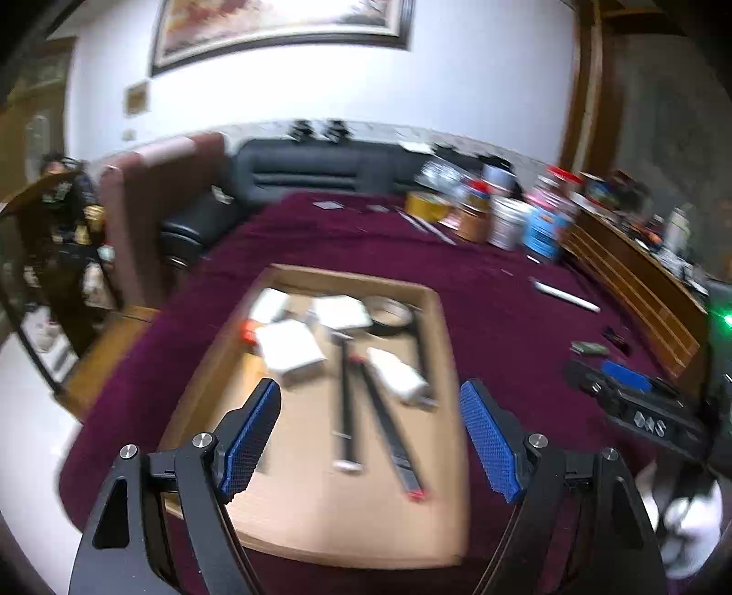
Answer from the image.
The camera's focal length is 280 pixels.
Point (342, 68) — depth? Answer: Roughly 123.0 cm.
What's the camera's distance to point (134, 371)? Answer: Roughly 21.3 cm.
What's the range from the camera to point (545, 165)? Answer: Roughly 152.4 cm.
So how far away from us is point (561, 379) in this picture? Answer: Roughly 28.6 cm.
what depth is point (143, 440) at Answer: Roughly 16.4 cm.
How far is point (342, 68) to point (134, 371)? Answer: Roughly 183.6 cm.
What's the camera's distance to point (313, 467)? Answer: Roughly 18.8 cm.
What depth would a depth sensor at the camera report for point (256, 183)? Answer: Roughly 141.3 cm.
